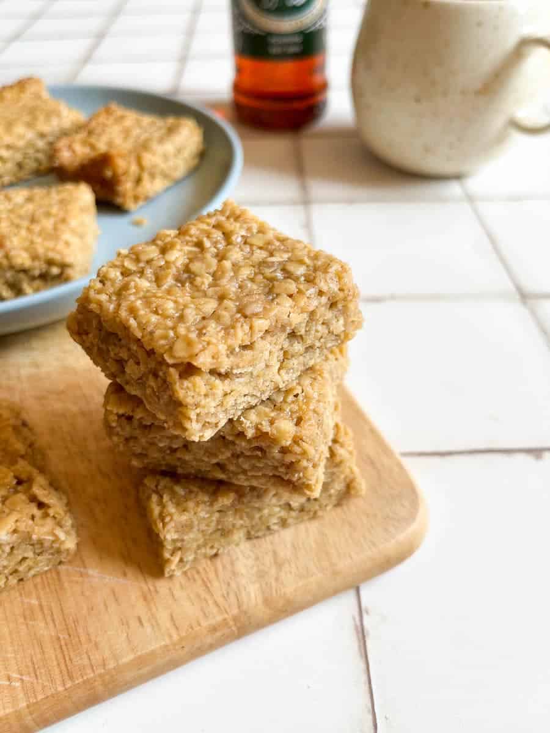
Operator: Width across the stack of flapjack bars, please. In mm, please.
Robot: Around 65 mm, I'd say.
Operator: Checking: how far is the stack of flapjack bars from my camera right now, in mm?
Robot: I'd estimate 277 mm.
